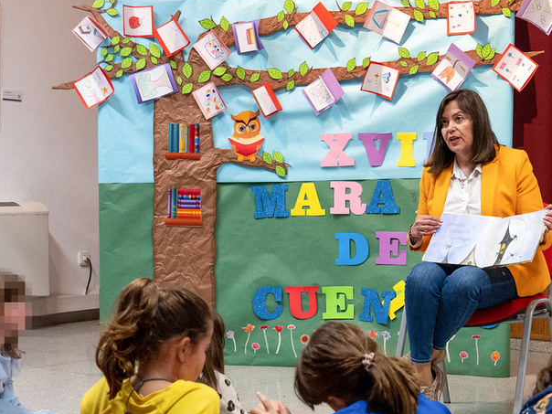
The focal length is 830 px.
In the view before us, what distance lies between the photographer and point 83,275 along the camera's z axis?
16.3ft

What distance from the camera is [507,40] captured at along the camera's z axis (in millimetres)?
3112

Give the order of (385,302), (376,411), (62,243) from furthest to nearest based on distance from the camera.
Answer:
1. (62,243)
2. (385,302)
3. (376,411)

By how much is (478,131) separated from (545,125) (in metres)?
2.17

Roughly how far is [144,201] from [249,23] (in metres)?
0.84

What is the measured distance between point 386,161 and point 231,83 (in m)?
0.70

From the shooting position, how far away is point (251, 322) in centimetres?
340

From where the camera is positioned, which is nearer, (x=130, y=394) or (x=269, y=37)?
(x=130, y=394)

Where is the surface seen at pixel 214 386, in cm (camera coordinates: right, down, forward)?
(-12, 36, 165)

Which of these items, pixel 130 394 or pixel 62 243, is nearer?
pixel 130 394

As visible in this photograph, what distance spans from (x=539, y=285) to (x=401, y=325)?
1.48ft

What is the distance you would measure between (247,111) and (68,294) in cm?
204

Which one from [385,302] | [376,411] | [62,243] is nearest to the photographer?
[376,411]

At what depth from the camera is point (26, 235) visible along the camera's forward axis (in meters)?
4.55

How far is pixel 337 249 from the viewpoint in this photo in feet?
10.9

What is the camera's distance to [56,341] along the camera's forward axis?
13.7 feet

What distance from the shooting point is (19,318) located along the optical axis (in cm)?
204

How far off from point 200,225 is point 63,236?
1715 millimetres

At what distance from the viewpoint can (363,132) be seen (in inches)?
129

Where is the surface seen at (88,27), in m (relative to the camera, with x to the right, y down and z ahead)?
(-0.77, -0.73, 3.48)

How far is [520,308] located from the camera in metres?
2.50

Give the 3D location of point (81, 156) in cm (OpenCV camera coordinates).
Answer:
(-114, -29, 496)
